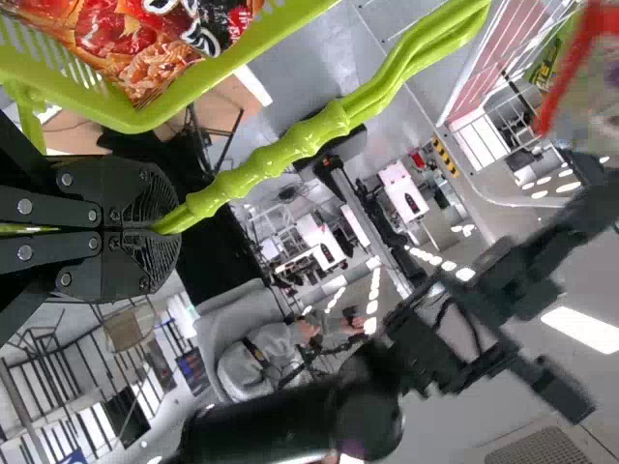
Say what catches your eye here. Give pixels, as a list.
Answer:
- red bag (134,43)

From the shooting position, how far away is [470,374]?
13.18 inches

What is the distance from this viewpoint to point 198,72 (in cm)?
35.0

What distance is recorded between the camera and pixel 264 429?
0.350 m

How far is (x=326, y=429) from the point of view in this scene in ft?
1.136

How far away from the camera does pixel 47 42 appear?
10.84 inches

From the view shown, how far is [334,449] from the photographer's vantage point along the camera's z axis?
346 mm

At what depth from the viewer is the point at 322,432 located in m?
0.345
